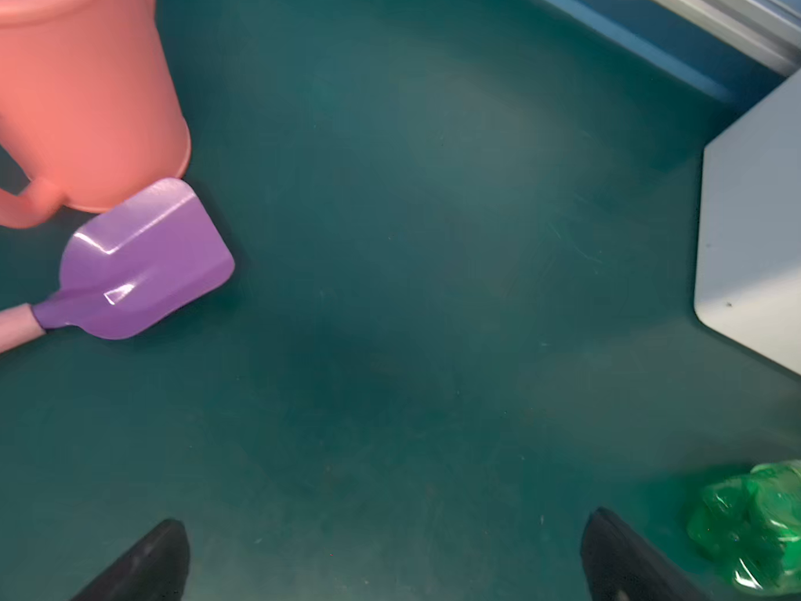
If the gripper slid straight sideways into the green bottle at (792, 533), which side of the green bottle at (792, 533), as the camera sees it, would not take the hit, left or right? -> right
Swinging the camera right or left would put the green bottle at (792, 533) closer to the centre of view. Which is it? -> right
